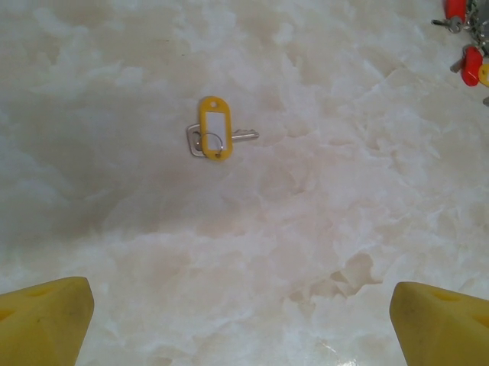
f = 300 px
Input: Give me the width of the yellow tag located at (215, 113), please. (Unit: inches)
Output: 0.9 inches
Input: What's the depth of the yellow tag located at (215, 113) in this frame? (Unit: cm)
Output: 21.8 centimeters
